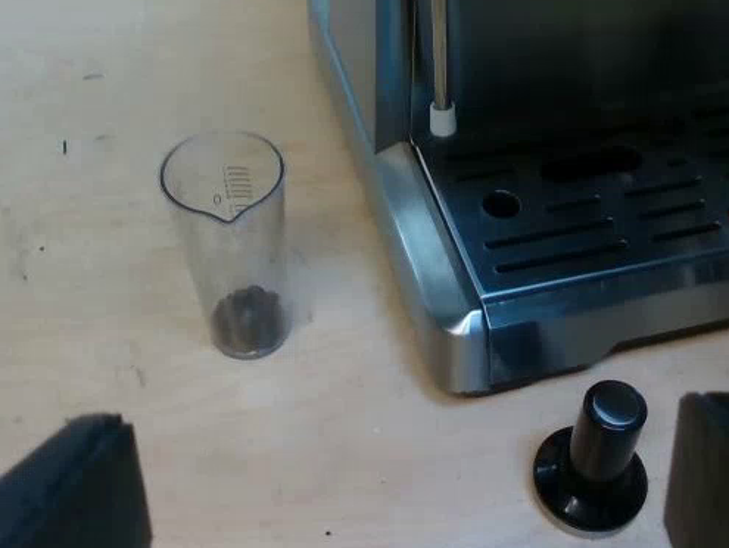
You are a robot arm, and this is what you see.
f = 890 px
Input: What's the depth of the surface at (608, 65) in this frame?
Output: 0.471 metres
Input: Estimate, in the real 3D scene, the distance from the surface at (365, 8) to the surface at (103, 217).
Output: 0.192 metres
Input: Say how far the surface at (407, 287) is from the surface at (608, 65).
Output: 0.163 metres
Input: What is the true 3D distance from the surface at (580, 145) to the surface at (625, 68)?
Output: 0.049 metres
